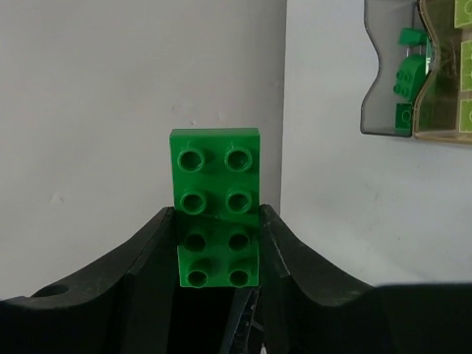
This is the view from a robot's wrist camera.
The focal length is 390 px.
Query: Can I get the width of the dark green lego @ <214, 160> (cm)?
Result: 3.0
